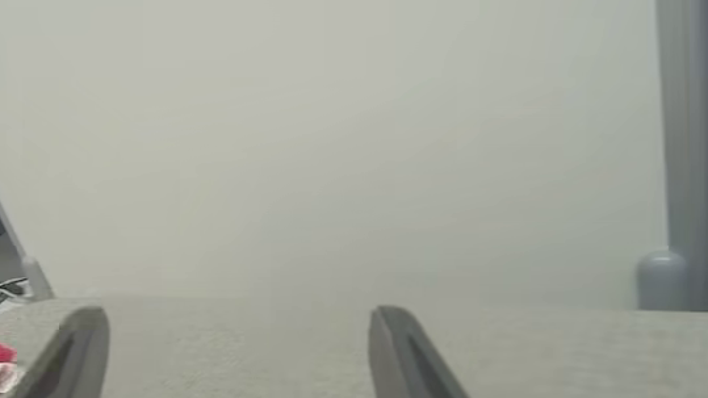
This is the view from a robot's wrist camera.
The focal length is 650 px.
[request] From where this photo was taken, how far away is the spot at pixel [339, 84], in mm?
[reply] about 695 mm
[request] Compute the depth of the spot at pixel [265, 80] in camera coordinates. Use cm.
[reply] about 72.9 cm
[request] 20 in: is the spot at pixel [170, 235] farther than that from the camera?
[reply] yep
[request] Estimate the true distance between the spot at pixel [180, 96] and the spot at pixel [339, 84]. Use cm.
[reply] about 21.7 cm
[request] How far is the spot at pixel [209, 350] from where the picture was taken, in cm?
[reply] about 38.4 cm
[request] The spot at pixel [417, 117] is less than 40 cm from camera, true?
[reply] nope
